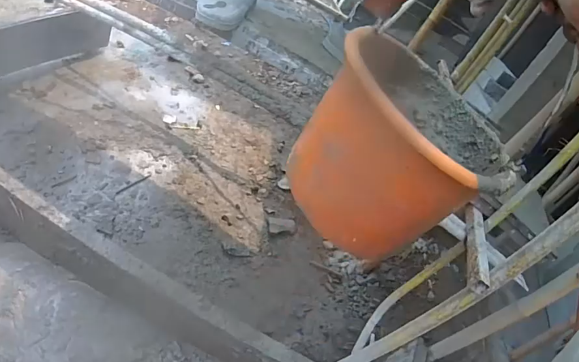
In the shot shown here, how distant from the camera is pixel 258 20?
2.880 feet

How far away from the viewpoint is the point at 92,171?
1.45 meters

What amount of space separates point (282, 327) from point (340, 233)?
1.16 metres

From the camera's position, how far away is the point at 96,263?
995 millimetres

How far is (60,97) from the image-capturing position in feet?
5.24

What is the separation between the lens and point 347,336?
1590 millimetres

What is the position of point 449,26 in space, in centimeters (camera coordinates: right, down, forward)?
(97.3, -91.9, 214.1)

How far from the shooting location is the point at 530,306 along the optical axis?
1.02 m

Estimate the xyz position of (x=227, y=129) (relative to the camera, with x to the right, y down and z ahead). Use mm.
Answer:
(-305, -257, 1985)

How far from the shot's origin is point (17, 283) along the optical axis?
999 mm

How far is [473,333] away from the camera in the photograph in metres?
1.16

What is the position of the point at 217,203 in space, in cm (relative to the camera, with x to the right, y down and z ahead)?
(-30.3, 9.4, 167.3)

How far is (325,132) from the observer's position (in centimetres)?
42.5
